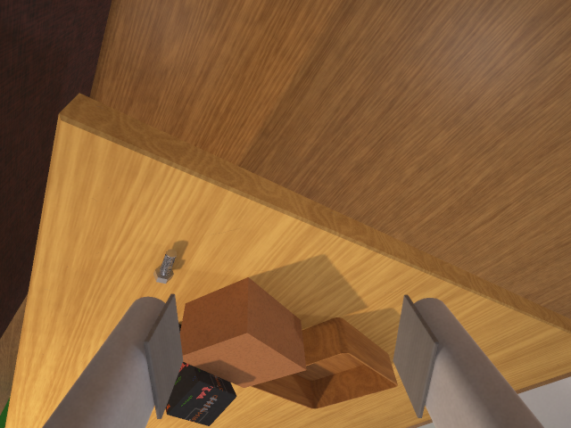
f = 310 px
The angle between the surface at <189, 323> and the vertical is 0 degrees.
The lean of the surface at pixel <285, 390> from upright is 0 degrees.
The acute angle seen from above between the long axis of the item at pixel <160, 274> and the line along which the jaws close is 64 degrees.
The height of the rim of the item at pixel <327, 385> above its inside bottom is 3.5 centimeters.
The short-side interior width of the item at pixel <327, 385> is 11.9 centimeters.
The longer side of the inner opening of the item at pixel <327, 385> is 13.5 centimeters.
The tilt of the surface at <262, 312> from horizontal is 90 degrees.
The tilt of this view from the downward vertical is 44 degrees.
